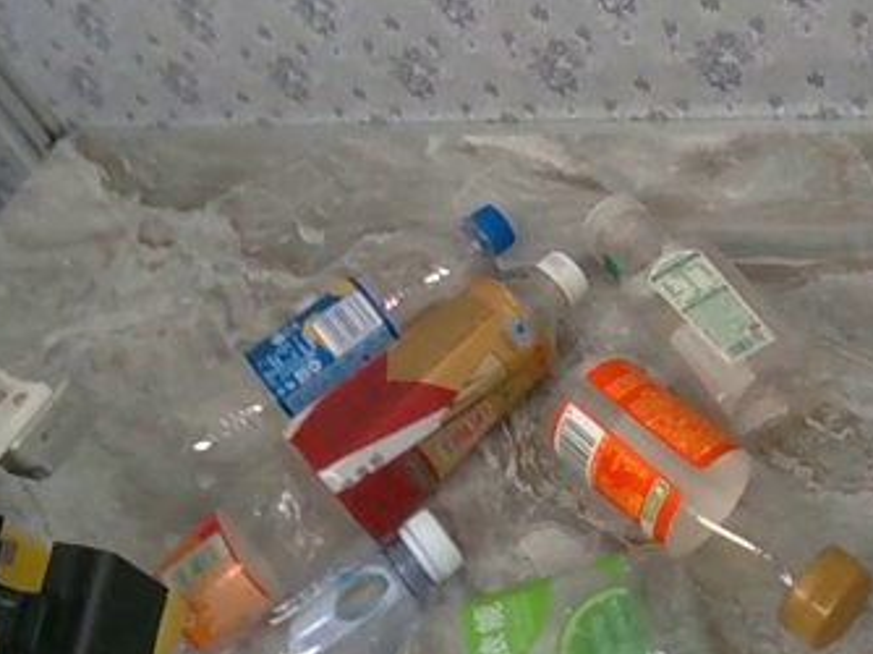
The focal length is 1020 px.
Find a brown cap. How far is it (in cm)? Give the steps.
Location: (827, 595)
Endpoints: (797, 638), (855, 560)
Span in the image = sqrt((855 - 797)^2 + (638 - 560)^2) = 97 px
Actual span: about 3.9 cm
Distance = focal length * actual span / span in the image = 1020 * 3.9 / 97 = 41.0 cm
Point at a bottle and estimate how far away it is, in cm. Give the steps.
Location: (631, 438)
Endpoints: (559, 381), (853, 621)
Span in the image = sqrt((853 - 559)^2 + (621 - 381)^2) = 380 px
Actual span: about 16.1 cm
Distance = focal length * actual span / span in the image = 1020 * 16.1 / 380 = 43.2 cm
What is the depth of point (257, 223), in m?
0.761
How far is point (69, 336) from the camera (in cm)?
73.6
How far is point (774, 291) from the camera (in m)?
0.567
